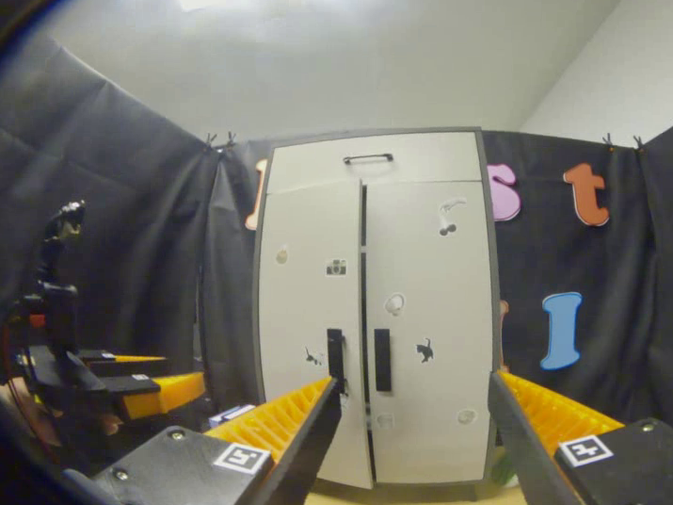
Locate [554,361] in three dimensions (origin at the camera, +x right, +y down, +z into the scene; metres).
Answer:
(0.705, 0.427, 0.749)

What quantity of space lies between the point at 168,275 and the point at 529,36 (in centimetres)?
248.5

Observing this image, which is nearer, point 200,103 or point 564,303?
point 564,303

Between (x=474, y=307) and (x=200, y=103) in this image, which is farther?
(x=200, y=103)

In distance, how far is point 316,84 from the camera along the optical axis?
1990 mm

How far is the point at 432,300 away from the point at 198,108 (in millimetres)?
2653

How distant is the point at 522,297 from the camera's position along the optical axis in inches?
32.21

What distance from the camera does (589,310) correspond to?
2.414ft

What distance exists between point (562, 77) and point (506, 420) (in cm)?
256.4

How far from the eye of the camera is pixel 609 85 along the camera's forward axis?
0.90 metres

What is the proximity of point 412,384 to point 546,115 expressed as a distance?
7.909 feet

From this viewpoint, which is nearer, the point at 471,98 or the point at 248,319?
the point at 248,319

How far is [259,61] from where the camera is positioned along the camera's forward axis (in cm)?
172.7

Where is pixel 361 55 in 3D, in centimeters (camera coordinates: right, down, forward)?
(7.7, -155.2, 168.2)

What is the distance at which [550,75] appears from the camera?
4.873 feet

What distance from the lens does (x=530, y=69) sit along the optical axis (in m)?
1.50

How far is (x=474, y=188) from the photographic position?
588 mm
